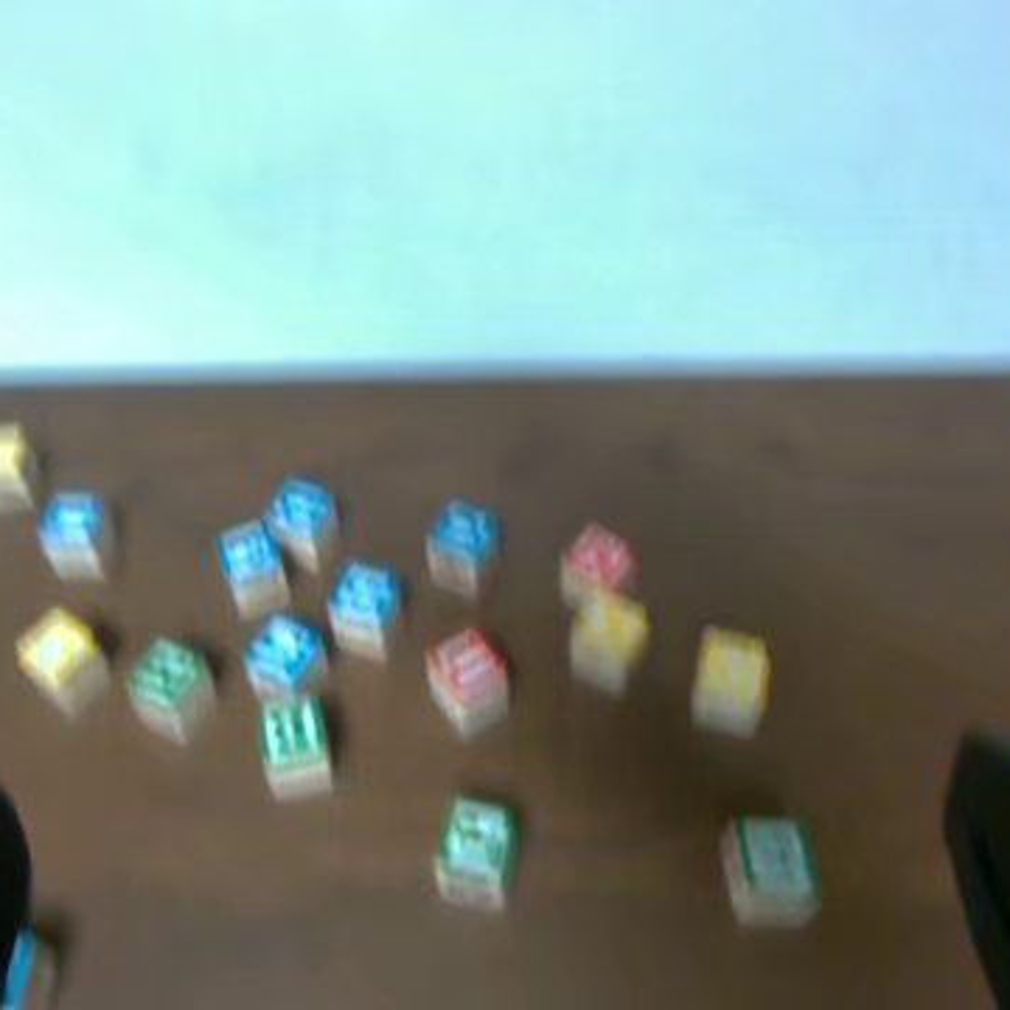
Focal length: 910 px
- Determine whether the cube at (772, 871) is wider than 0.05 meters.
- no
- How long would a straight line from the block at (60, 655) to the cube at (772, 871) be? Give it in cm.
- Somewhere around 35.6 centimeters.
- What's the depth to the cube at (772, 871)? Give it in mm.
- 386 millimeters.
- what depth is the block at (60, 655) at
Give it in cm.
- 46.6 centimeters, roughly.
